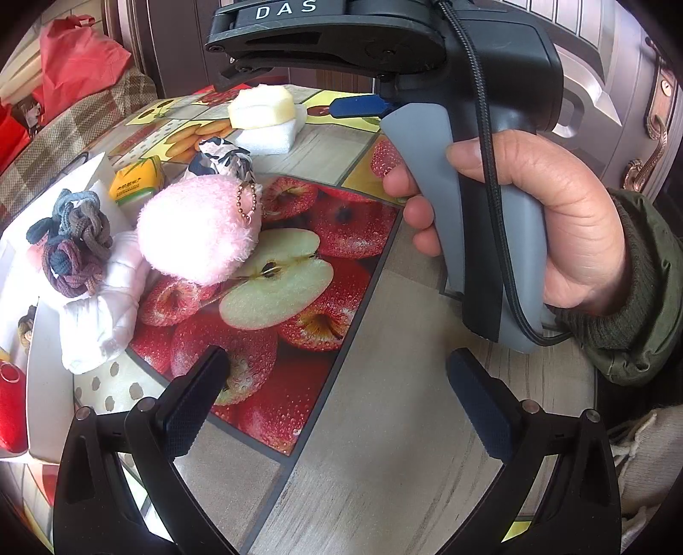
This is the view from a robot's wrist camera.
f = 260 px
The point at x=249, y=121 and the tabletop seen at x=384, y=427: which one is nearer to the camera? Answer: The tabletop seen at x=384, y=427 is in front.
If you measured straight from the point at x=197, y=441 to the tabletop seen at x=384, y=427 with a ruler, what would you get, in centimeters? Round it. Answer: Close to 8cm.
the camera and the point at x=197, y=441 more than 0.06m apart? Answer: Yes.
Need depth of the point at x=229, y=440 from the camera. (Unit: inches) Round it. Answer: About 4in.
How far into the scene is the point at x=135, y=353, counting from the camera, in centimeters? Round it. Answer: Estimated at 11cm.
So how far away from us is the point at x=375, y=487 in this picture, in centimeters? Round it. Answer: Around 8cm.
